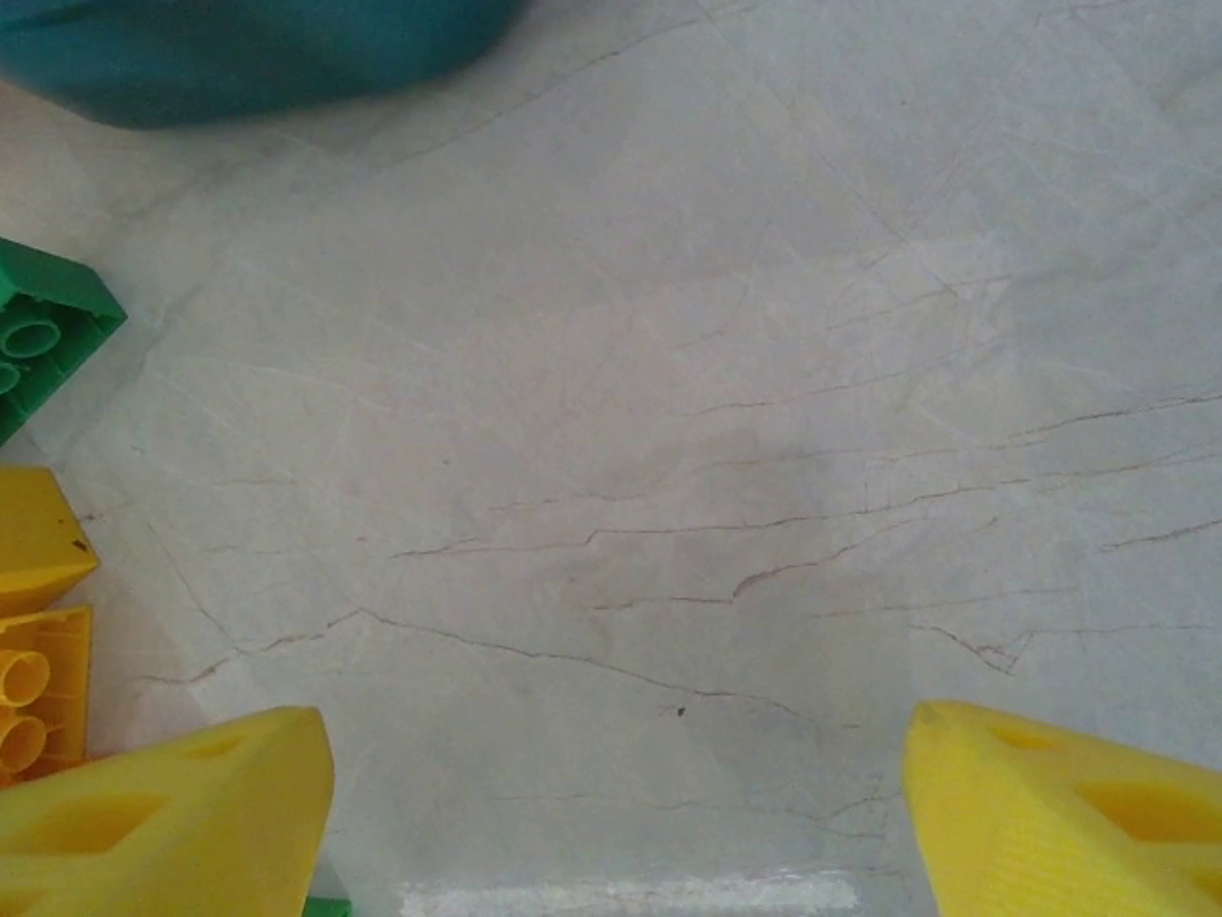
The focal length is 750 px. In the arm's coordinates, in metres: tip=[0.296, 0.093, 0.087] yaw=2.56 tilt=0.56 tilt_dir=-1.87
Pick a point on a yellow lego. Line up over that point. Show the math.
Yellow lego: pixel (48, 554)
Where the gripper would land: (673, 643)
Error right in the image ≈ -0.155 m
Error up in the image ≈ 0.020 m
Image right, in the arm's axes = (cos(yaw), sin(yaw)) = (cos(2.56), sin(2.56)) = (-0.836, 0.549)
Image up, in the arm's axes = (-sin(yaw), cos(yaw)) = (-0.549, -0.836)
Move = error right × image right + error up × image up = -0.155 × (-0.836, 0.549) + 0.020 × (-0.549, -0.836) = (0.119, -0.102) m
New position = tip + move = (0.296, 0.093) + (0.119, -0.102) = (0.415, -0.009) m
Length of the move = √(0.119² + (-0.102)²) = 0.157 m
Lined up already (within 0.02 m)? 0.157 ≥ 0.02, so no
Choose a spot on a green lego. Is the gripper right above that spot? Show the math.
Green lego: pixel (58, 306)
Where the gripper would land: (673, 643)
Error right in the image ≈ -0.156 m
Error up in the image ≈ 0.084 m
Image right, in the arm's axes = (cos(yaw), sin(yaw)) = (cos(2.56), sin(2.56)) = (-0.836, 0.549)
Image up, in the arm's axes = (-sin(yaw), cos(yaw)) = (-0.549, -0.836)
Move = error right × image right + error up × image up = -0.156 × (-0.836, 0.549) + 0.084 × (-0.549, -0.836) = (0.084, -0.156) m
New position = tip + move = (0.296, 0.093) + (0.084, -0.156) = (0.380, -0.063) m
Length of the move = √(0.084² + (-0.156)²) = 0.177 m
Lined up (within 0.02 m)? 0.177 ≥ 0.02, so no
